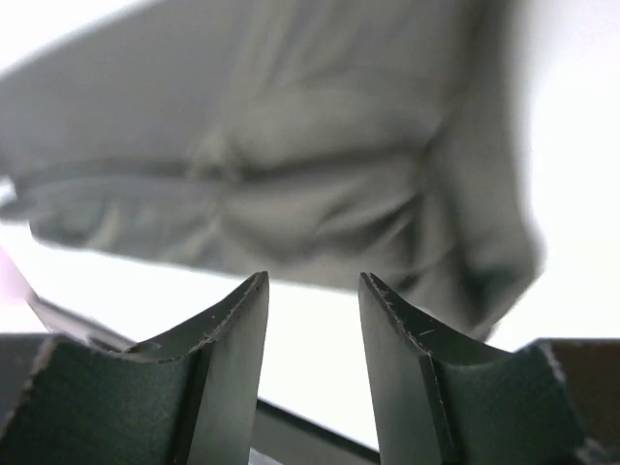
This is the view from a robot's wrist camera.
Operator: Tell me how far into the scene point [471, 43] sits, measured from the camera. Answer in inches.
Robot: Close to 7.0in.
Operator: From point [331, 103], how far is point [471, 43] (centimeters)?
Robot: About 8.4cm.
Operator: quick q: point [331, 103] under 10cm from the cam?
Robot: no
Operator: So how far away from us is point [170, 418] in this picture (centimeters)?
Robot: Estimated at 5.8cm.
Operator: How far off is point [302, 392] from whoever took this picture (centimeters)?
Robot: Estimated at 43.4cm.
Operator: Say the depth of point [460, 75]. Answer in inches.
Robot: 7.4in, roughly.
